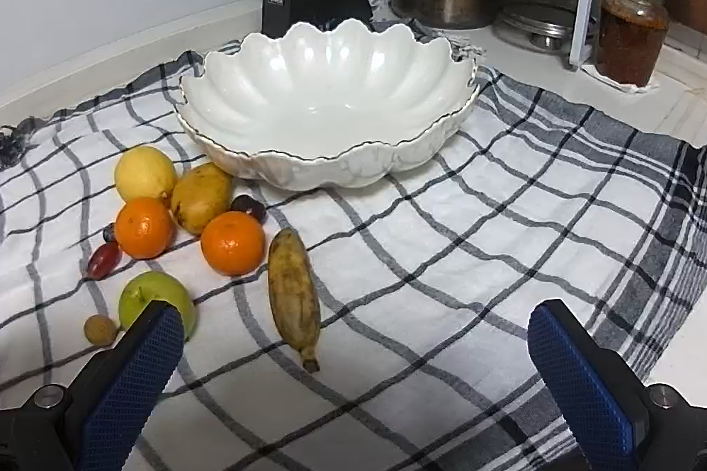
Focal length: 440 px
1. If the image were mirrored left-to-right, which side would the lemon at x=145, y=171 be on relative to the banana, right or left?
right
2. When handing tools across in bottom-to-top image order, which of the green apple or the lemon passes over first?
the green apple
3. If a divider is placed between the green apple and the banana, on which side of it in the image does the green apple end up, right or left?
left
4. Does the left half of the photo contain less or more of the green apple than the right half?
more
